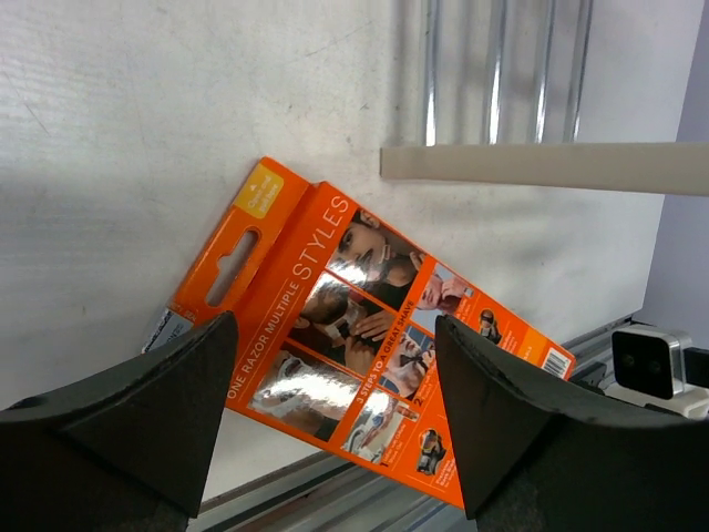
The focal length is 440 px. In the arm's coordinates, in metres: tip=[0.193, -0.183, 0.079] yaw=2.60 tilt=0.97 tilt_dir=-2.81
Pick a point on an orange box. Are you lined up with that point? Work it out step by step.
Orange box: at (336, 299)
Where the gripper would land, going straight down: (285, 302)
Offset right in the picture ≈ 0.019 m
Offset up in the picture ≈ -0.001 m
Picture right, in the arm's axes = (cos(yaw), sin(yaw)) = (cos(2.60), sin(2.60)) = (-0.857, 0.516)
Picture up, in the arm's axes = (-sin(yaw), cos(yaw)) = (-0.516, -0.857)
Move = offset right × picture right + offset up × picture up = 0.019 × (-0.857, 0.516) + (-0.001) × (-0.516, -0.857) = (-0.016, 0.011) m
New position = tip + move = (0.193, -0.183) + (-0.016, 0.011) = (0.177, -0.172) m
Length of the move = √((-0.016)² + 0.011²) = 0.019 m
Lined up (within 0.02 m)? 0.019 < 0.02, so yes
